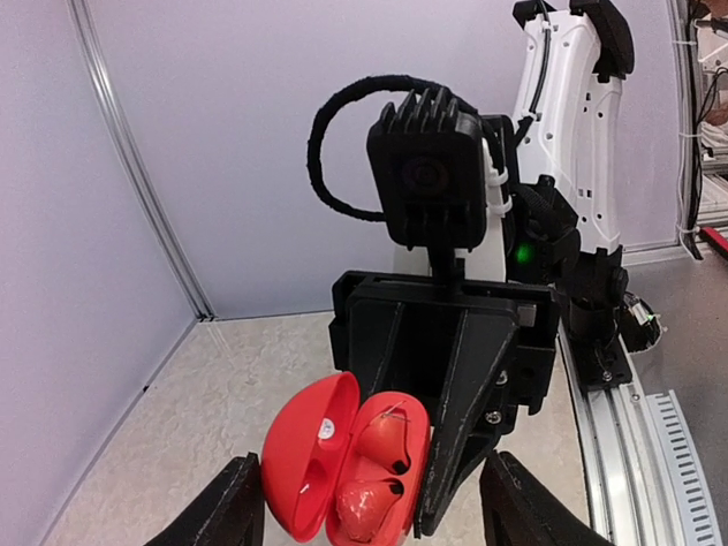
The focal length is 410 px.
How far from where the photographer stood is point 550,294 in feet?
0.514

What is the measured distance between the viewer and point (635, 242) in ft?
2.040

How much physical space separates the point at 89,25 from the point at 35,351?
636 mm

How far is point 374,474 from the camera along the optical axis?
97 millimetres

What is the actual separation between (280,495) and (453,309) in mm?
94

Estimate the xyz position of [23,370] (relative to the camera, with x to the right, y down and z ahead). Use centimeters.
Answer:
(-53.1, 15.1, 46.5)

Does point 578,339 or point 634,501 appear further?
point 578,339

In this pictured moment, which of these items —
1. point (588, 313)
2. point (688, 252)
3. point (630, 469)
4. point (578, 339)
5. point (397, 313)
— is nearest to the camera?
point (397, 313)

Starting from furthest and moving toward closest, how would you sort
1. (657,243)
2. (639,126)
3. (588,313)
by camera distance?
1. (657,243)
2. (639,126)
3. (588,313)

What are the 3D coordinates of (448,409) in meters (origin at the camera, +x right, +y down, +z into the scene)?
(0.026, 0.042, 0.120)

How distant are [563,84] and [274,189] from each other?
0.556 metres

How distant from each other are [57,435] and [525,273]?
27.93 inches

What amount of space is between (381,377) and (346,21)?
594mm

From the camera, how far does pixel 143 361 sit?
722mm

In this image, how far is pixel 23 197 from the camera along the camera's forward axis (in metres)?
0.497

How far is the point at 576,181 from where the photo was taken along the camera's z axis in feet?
1.220

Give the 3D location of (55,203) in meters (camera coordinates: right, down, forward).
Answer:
(-0.537, -0.122, 0.561)

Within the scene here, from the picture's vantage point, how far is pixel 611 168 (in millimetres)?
362

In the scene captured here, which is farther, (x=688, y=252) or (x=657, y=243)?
(x=657, y=243)

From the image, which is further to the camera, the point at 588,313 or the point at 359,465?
the point at 588,313

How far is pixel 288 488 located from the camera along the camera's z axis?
0.087 m

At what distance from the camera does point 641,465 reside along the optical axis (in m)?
0.314

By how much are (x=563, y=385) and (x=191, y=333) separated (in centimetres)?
71.0
